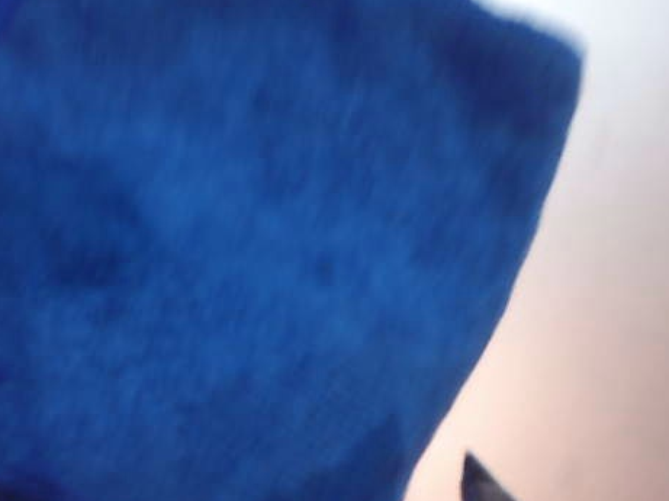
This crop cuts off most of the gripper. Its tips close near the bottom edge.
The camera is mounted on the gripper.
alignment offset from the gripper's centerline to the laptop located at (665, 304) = right: 9.7 centimeters and down: 2.4 centimeters
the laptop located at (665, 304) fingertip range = 12.6 centimeters
